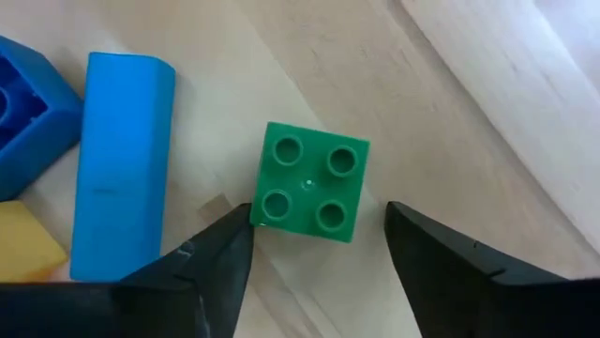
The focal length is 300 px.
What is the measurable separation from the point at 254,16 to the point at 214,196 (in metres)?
0.06

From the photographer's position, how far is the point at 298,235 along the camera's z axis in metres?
0.10

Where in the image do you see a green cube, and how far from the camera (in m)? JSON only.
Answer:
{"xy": [312, 181], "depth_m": 0.080}

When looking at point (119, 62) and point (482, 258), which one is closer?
point (482, 258)

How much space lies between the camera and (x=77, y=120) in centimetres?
9.5

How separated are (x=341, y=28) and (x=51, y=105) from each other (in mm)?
90

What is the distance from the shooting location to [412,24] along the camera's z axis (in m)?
0.10

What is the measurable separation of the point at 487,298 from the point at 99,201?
0.326 ft

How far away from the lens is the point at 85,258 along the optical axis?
87 millimetres

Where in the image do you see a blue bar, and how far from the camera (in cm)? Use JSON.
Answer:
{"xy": [123, 164], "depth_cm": 8.8}

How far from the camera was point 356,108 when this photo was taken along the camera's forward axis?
0.10 meters

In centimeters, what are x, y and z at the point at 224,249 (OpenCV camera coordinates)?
(-1.8, 1.9, 7.2)

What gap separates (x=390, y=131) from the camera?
0.329 feet

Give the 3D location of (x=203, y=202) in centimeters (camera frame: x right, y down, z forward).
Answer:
(-3.2, 1.2, 10.2)

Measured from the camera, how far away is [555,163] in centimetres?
9.9

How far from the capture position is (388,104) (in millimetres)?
100

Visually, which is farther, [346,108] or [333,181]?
[346,108]

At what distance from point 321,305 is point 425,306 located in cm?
3.4

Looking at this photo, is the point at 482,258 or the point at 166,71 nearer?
the point at 482,258

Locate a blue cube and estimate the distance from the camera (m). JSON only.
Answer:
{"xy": [27, 107], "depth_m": 0.088}
